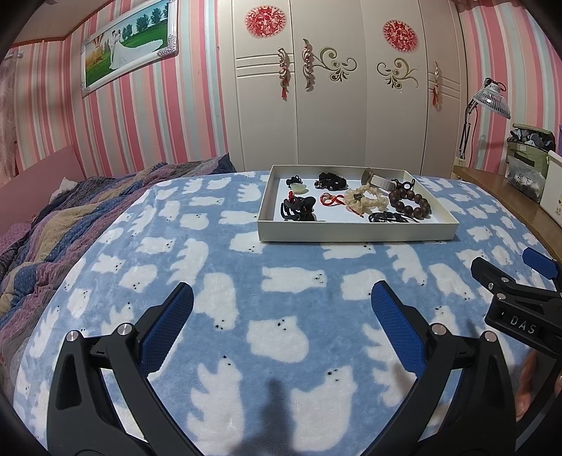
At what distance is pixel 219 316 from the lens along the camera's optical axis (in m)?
0.203

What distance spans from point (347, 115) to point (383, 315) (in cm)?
118.5

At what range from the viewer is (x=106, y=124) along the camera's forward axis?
154.2 cm

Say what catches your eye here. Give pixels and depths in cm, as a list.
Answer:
- blue blanket [281, 337]: 18.4 cm
- shallow white tray [355, 233]: 28.7 cm

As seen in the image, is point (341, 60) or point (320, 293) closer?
point (320, 293)

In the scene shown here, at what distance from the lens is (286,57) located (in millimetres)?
875

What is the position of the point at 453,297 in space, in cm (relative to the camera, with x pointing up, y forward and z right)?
(-9.1, 19.2, 21.3)

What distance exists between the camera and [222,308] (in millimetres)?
212

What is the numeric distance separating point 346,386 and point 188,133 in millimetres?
1984

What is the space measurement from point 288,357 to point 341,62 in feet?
4.072

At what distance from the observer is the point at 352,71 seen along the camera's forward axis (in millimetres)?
900

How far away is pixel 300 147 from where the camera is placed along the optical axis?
115.2 centimetres

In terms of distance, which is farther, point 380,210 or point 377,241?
point 380,210

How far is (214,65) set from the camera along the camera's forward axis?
1.343 metres

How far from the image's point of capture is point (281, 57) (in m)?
0.876

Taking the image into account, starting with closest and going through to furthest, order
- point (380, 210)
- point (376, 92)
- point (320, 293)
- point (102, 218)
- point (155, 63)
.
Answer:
point (320, 293), point (380, 210), point (102, 218), point (376, 92), point (155, 63)

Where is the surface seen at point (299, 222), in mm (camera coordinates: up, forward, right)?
(2, 282, 25)

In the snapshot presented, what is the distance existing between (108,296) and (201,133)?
69.24 inches
